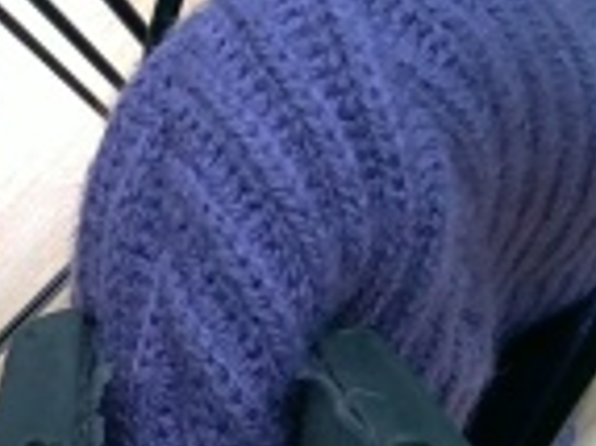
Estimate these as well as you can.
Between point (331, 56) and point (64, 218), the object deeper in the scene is point (64, 218).
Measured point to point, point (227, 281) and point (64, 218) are 24.3 centimetres apart.
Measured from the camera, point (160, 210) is 9.6 centimetres away.
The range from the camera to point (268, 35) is 10.0 centimetres.
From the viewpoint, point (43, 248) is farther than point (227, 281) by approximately 22.2 centimetres.
